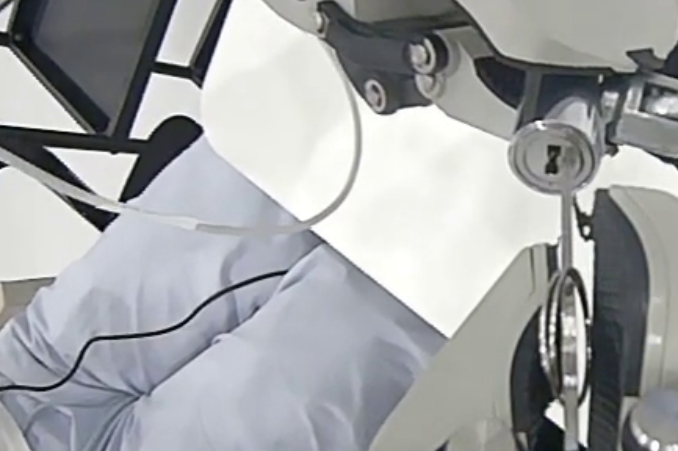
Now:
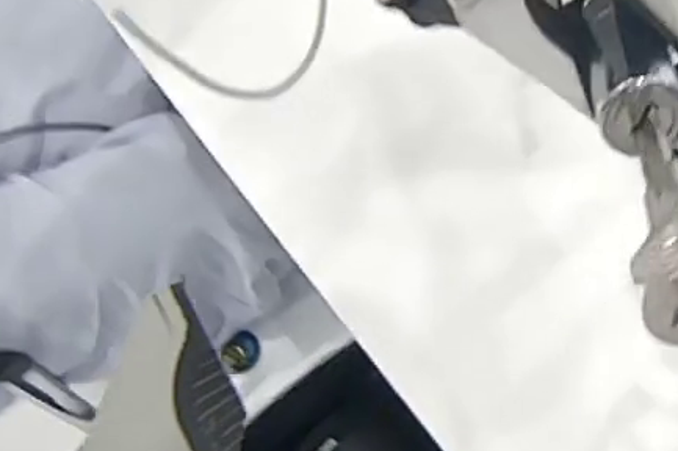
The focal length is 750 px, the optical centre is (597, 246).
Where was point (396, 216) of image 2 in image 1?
hidden
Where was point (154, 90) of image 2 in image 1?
[305, 229]
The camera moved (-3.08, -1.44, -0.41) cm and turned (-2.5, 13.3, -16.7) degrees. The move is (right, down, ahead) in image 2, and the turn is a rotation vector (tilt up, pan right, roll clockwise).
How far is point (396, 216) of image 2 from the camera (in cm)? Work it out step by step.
Same point in image 1: hidden, so can't triangulate
Depth by eye ≈ 49.6 cm
